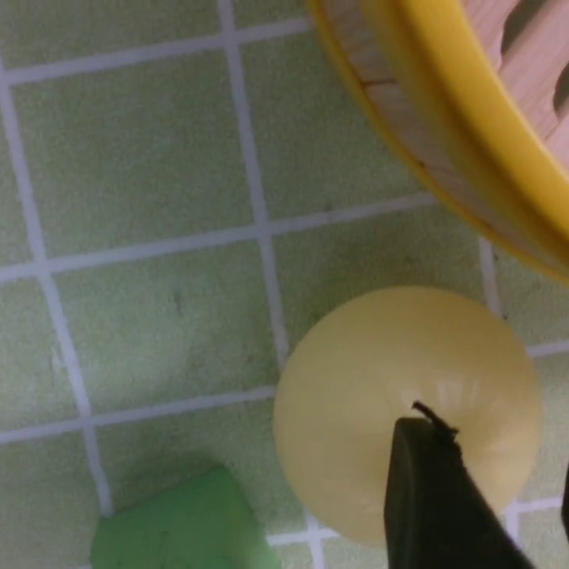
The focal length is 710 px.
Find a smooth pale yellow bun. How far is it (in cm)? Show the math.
Position in the image: (410, 344)
Edge pixels: (277, 448), (535, 373)
Span in pixels = sqrt((535 - 277)^2 + (448 - 373)^2) = 269 px
Physical span: about 5.0 cm
Distance from the camera = focal length * physical span / span in pixels = 710 * 5.0 / 269 = 13.2 cm
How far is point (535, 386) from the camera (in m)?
0.135
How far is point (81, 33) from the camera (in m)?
0.143
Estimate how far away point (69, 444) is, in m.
0.166
